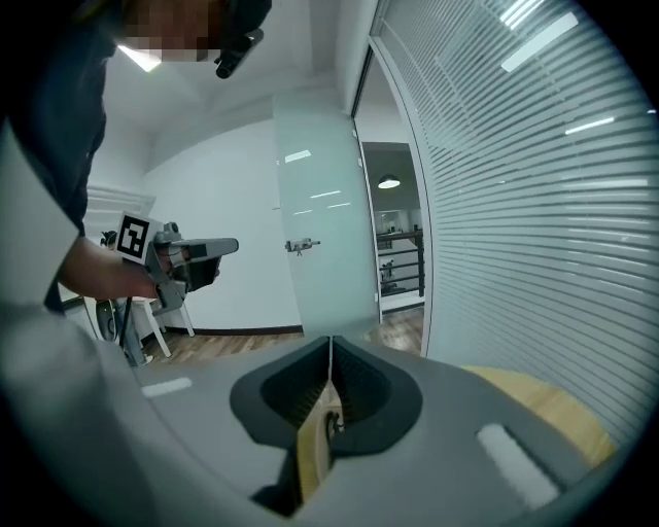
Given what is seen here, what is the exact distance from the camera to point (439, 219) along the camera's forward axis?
1.803 feet

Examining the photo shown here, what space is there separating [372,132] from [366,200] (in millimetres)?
1022

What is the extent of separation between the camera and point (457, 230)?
46.5 centimetres

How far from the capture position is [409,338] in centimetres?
140.6

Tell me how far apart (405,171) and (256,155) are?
2141 mm

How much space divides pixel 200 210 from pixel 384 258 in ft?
7.599

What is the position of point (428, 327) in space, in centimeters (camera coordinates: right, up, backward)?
(50.6, -34.2, -69.6)

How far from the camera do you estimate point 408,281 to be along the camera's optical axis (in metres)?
2.040

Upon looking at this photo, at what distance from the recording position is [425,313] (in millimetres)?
717

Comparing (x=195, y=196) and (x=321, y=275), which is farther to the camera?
(x=195, y=196)

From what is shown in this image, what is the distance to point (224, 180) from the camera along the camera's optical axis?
138.8cm

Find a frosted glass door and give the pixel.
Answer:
(319, 226)

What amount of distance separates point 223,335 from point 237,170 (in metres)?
2.006

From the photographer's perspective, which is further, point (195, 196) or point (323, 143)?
point (195, 196)

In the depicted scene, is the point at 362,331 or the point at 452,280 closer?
the point at 452,280

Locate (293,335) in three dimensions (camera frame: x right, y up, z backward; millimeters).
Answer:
(-433, -847, -1680)

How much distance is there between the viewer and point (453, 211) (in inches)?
18.37

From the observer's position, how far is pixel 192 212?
4.655 ft
